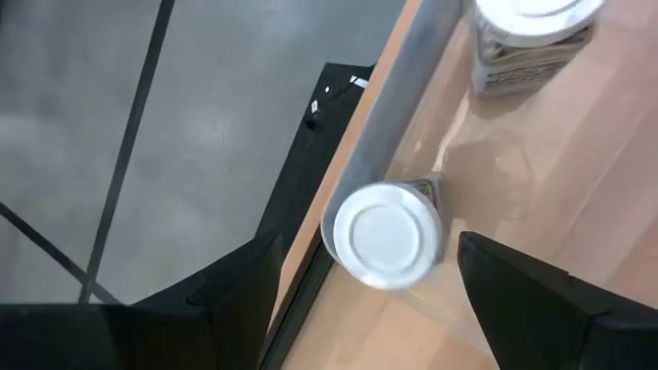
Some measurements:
Which is nearest the camera out of the white-capped jar at pixel 386,235 and point 284,94?

the white-capped jar at pixel 386,235

